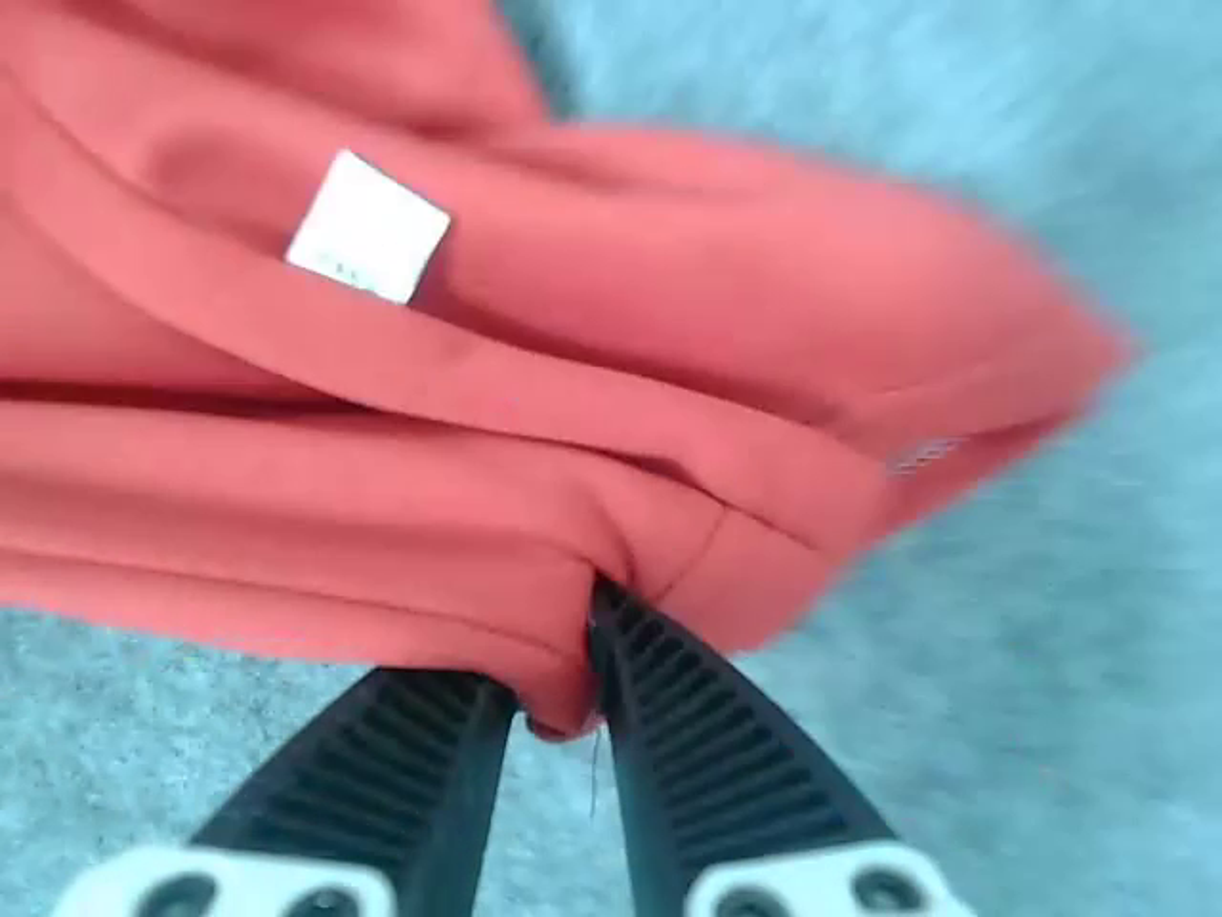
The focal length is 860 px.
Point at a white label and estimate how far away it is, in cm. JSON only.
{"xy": [367, 226], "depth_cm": 12.3}
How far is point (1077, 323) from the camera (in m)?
0.142
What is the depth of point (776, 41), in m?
0.135
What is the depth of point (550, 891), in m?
0.178
